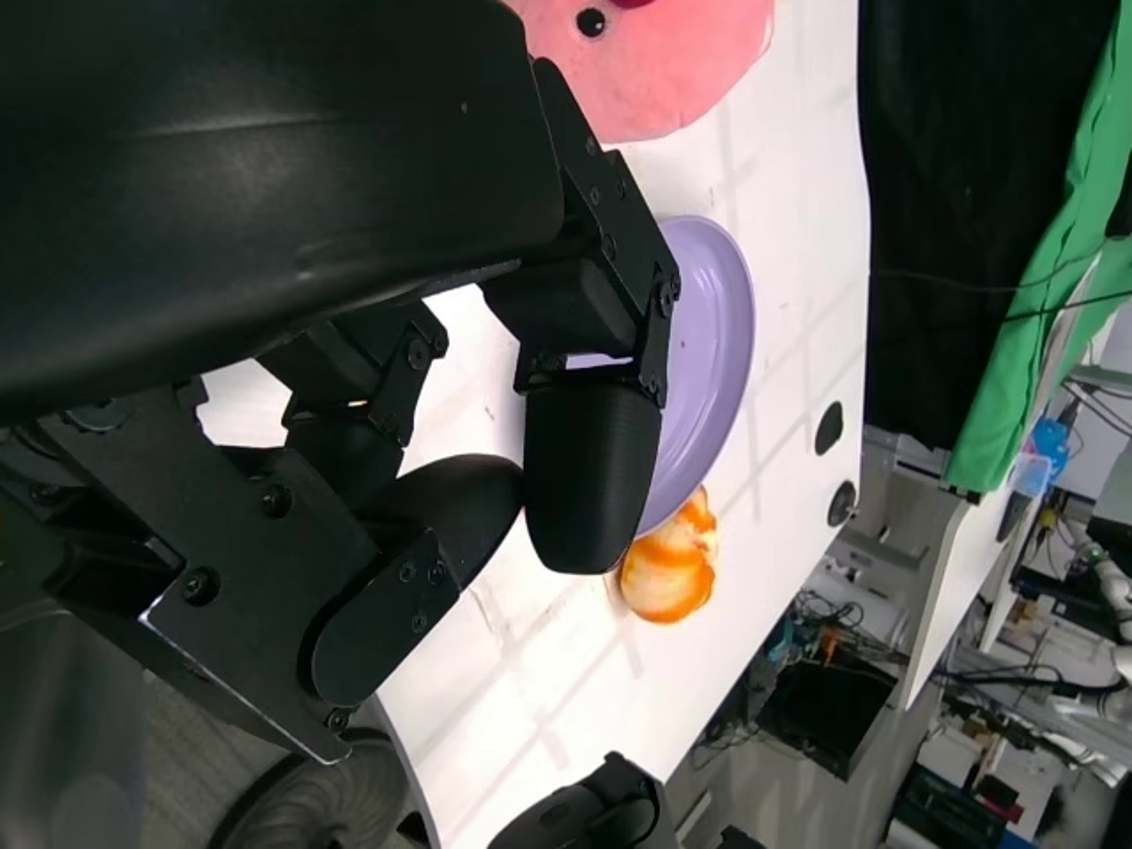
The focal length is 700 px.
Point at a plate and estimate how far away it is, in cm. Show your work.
Pixel: (703, 381)
Opposite edges: (692, 491), (712, 219)
Apparent span = sqrt((712 - 692)^2 + (491 - 219)^2) = 273 px
Physical span: about 17.7 cm
Distance = focal length * physical span / apparent span = 700 * 17.7 / 273 = 45.4 cm
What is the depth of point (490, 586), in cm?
39.1
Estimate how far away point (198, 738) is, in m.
1.123
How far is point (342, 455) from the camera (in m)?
0.120
